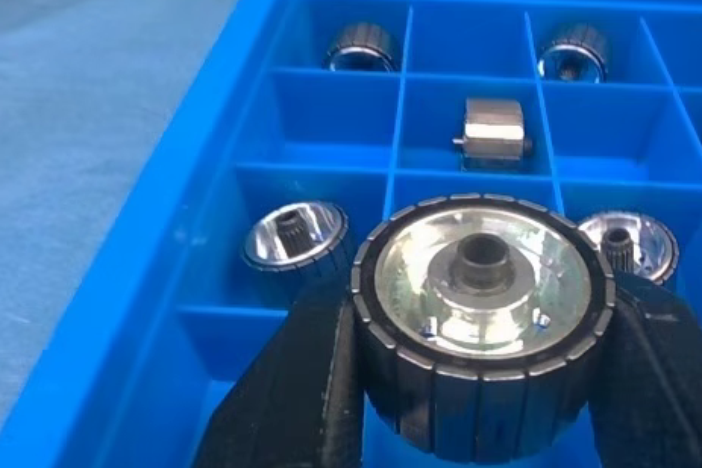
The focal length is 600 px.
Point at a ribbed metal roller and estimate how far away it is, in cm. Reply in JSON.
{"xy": [485, 297], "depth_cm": 8.8}
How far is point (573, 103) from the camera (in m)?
0.226
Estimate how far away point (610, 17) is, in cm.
25.8
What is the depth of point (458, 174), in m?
0.190
